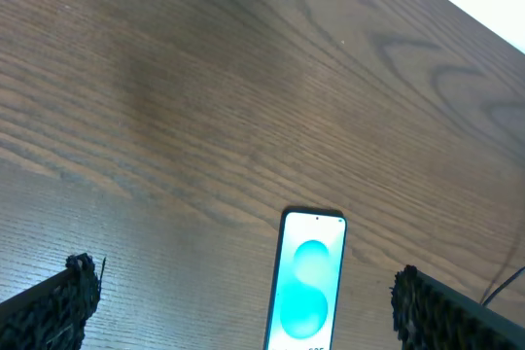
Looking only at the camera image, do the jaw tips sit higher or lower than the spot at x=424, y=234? Lower
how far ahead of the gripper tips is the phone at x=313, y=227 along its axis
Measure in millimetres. 196 mm
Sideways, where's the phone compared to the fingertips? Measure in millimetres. Right 70 mm
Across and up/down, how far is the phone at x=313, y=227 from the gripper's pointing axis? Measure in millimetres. Right 70 mm, down 118 mm
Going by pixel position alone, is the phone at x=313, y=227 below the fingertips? No
